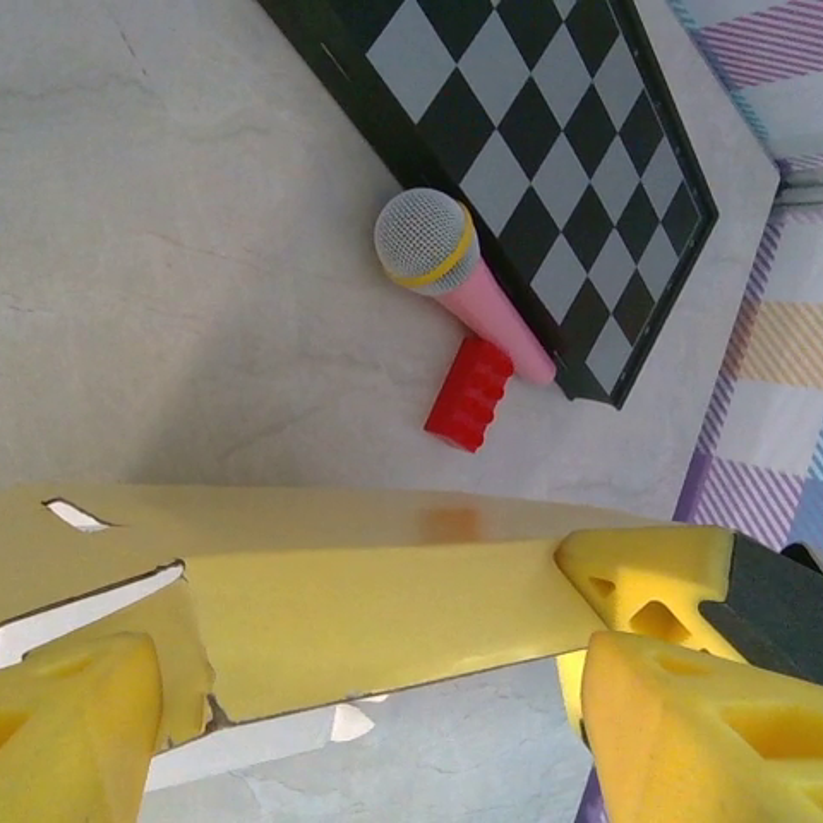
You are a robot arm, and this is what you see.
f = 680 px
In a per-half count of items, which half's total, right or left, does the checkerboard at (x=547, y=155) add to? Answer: right
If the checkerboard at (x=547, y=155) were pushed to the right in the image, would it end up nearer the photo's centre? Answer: no
